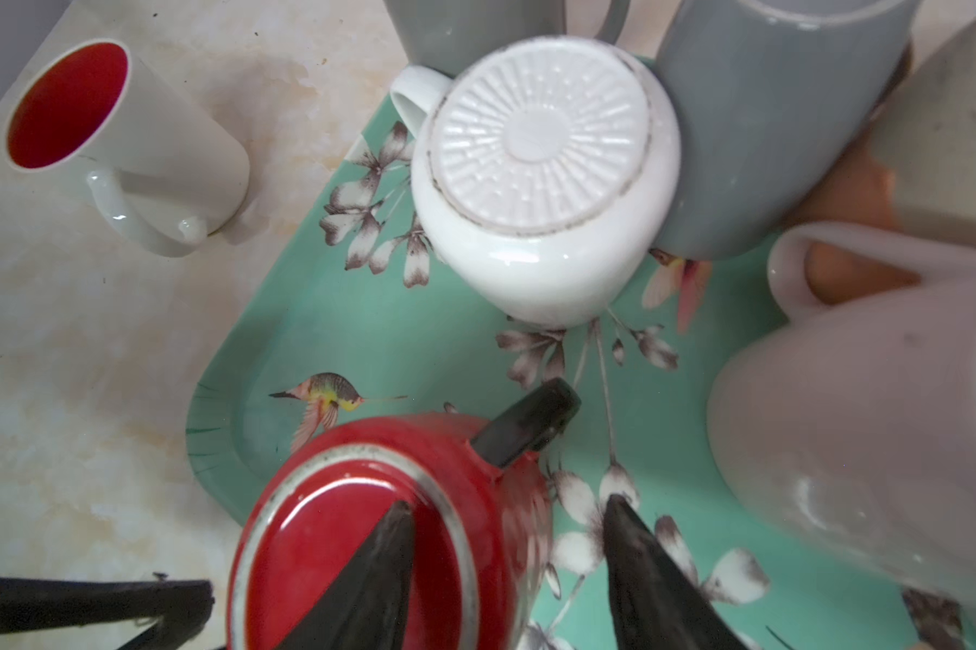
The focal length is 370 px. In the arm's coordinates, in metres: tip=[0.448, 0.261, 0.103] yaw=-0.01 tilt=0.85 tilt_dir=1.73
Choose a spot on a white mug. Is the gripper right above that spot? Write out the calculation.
White mug: at (541, 169)
Spot straight below the gripper: (515, 517)
Gap right in the image ~ 0.012 m
Gap up in the image ~ 0.096 m
Image right, in the arm's axes = (cos(yaw), sin(yaw)) = (cos(-0.01), sin(-0.01)) = (1.000, -0.010)
Image up, in the arm's axes = (-sin(yaw), cos(yaw)) = (0.010, 1.000)
Move = gap right * image right + gap up * image up = 0.012 * (1.000, -0.010) + 0.096 * (0.010, 1.000) = (0.013, 0.096) m
Goal = tip + move = (0.448, 0.261) + (0.013, 0.096) = (0.461, 0.357) m
Distance to move = sqrt(0.013**2 + 0.096**2) = 0.097 m
Lined up (within 0.02 m)? 0.097 >= 0.02, so no
